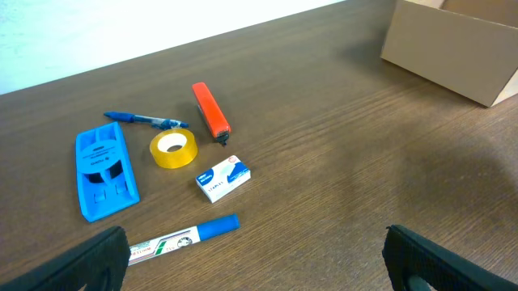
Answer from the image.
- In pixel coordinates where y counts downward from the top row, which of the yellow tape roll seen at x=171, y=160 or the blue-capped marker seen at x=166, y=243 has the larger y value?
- the blue-capped marker
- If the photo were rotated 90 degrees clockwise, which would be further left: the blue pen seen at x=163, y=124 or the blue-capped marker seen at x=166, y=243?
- the blue-capped marker
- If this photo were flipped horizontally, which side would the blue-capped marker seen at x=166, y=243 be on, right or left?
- right
